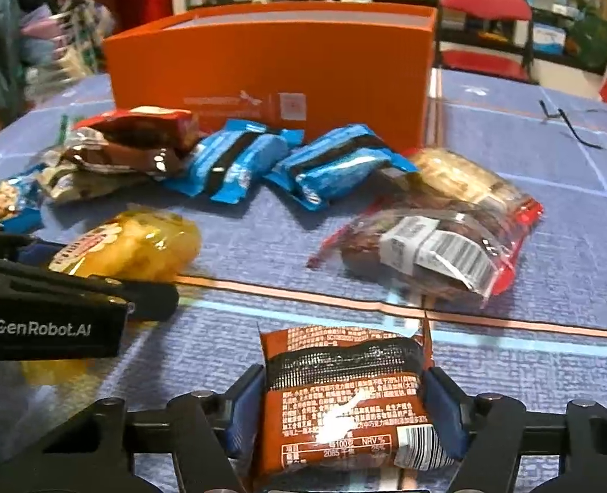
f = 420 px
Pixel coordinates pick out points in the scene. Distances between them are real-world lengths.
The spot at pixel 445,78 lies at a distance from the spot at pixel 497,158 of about 0.24 meters.
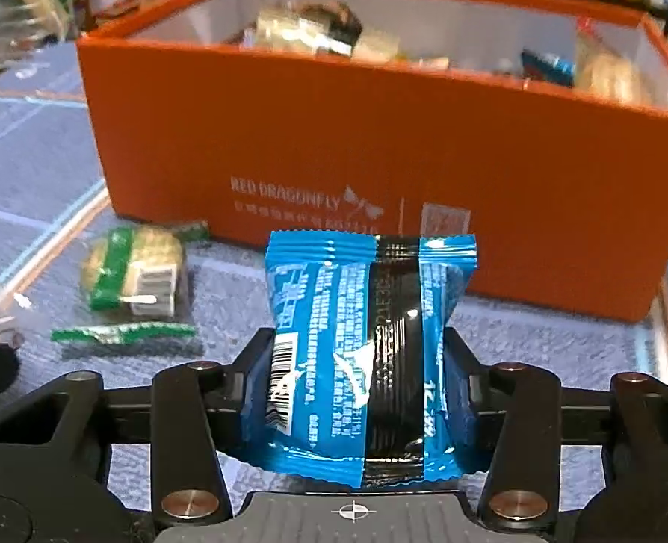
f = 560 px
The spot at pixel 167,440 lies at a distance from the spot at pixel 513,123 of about 0.17 meters.
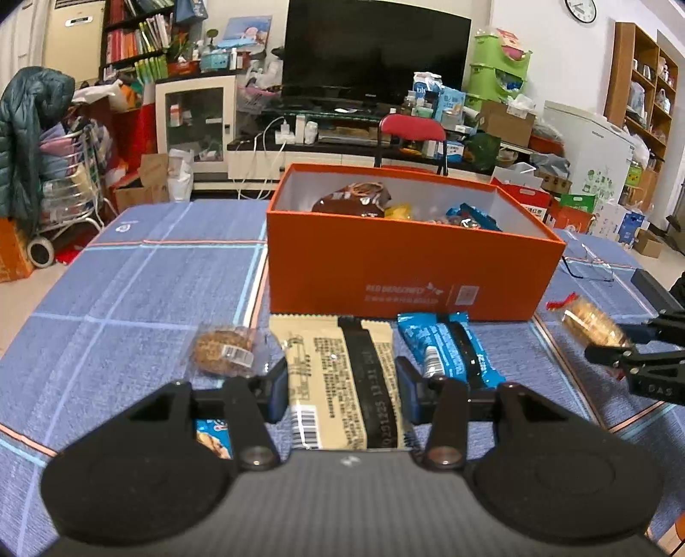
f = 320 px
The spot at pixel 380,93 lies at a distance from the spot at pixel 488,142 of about 0.66 meters.
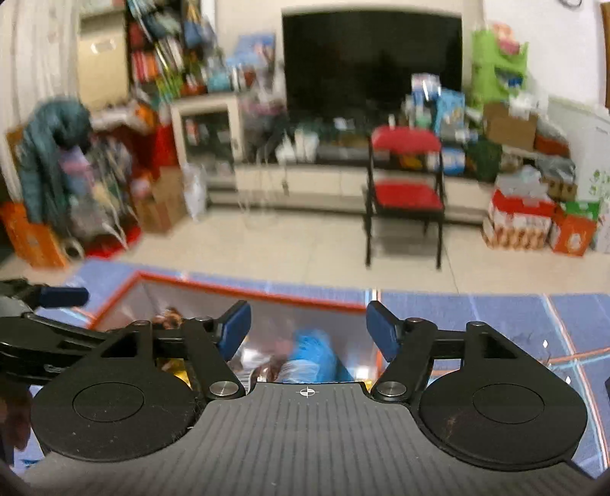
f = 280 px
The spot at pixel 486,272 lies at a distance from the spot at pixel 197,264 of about 1.27 meters.
